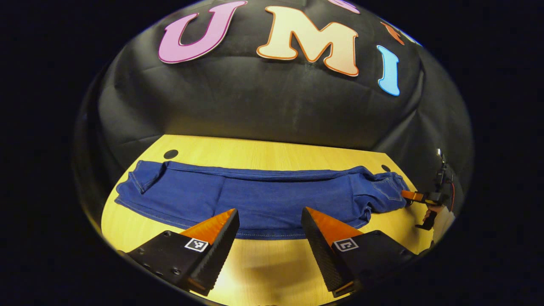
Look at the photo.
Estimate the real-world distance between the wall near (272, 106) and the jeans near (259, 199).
12.0in
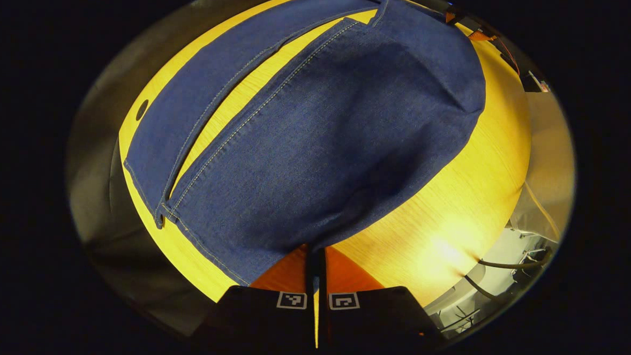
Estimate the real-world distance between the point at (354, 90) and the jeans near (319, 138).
2.2in
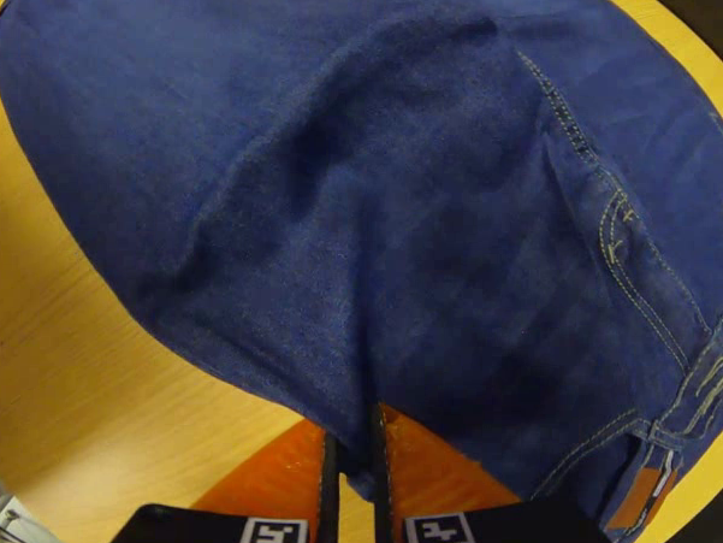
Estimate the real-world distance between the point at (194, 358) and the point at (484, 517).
4.5in
